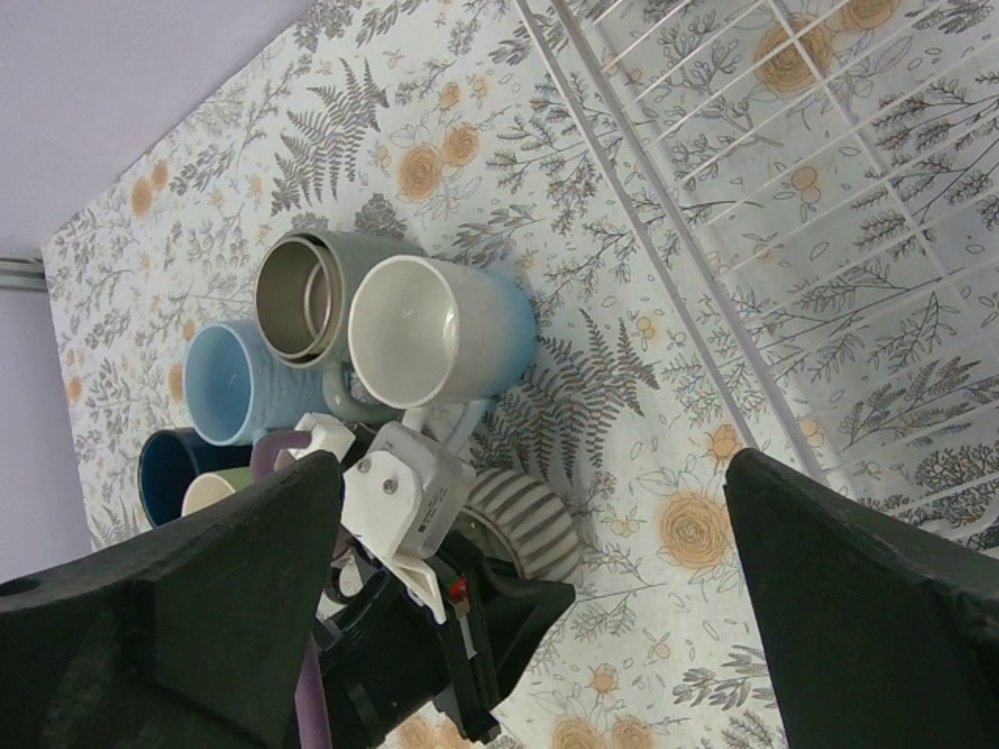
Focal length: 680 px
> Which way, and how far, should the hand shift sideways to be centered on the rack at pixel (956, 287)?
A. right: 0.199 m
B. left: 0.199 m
A
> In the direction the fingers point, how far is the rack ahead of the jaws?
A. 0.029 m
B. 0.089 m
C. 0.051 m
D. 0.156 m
D
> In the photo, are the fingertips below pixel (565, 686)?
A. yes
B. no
B
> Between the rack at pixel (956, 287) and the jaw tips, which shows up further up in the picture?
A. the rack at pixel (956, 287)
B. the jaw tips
A
